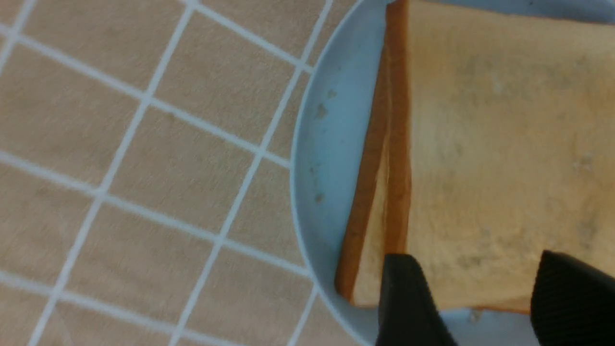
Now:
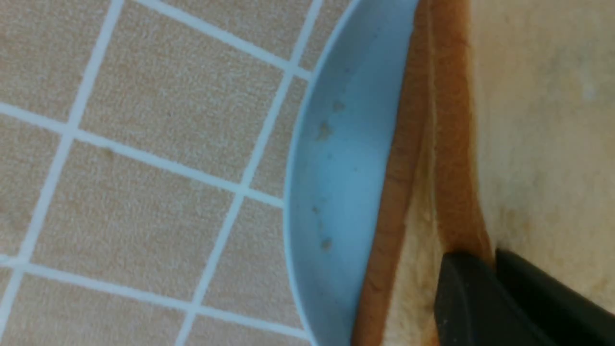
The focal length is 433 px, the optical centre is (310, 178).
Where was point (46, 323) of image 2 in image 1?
[113, 239]
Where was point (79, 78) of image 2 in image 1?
[156, 61]
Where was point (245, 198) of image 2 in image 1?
[262, 157]
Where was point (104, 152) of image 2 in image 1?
[168, 115]
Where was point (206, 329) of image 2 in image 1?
[228, 258]
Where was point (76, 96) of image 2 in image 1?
[153, 74]
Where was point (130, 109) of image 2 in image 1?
[188, 86]
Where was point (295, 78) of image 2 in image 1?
[303, 72]
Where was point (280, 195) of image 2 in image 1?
[288, 158]
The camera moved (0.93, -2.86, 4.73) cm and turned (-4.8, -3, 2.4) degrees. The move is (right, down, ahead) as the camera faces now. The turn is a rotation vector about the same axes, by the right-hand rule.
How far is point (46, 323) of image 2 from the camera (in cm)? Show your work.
Same point in image 1: (113, 239)
Lens distortion: small
Corrected for the turn = (113, 239) rotated by (4.8, 3, -2.4) degrees = (143, 209)
Shift in y = 209 - 323 = -114 px
Pixels from centre = 209 - 178 = 31 px
Depth = (focal length * move down - pixels from centre * move ahead) / shift = (433 * (-2.86) - 31 * 4.73) / (-114) = (-1238.38 - 146.63) / (-114) = -1385.01 / (-114) = 12.1 cm
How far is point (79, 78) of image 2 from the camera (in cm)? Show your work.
Same point in image 1: (156, 61)
Lens distortion: small
Corrected for the turn = (156, 61) rotated by (4.8, 3, -2.4) degrees = (172, 30)
Shift in x = 172 - 79 = 93 px
Pixels from centre = 172 - 310 = -138 px
Depth = (focal length * move right - pixels from centre * move ahead) / shift = (433 * 0.93 - (-138) * 4.73) / 93 = (402.69 - (-652.74)) / 93 = 1055.43 / 93 = 11.3 cm
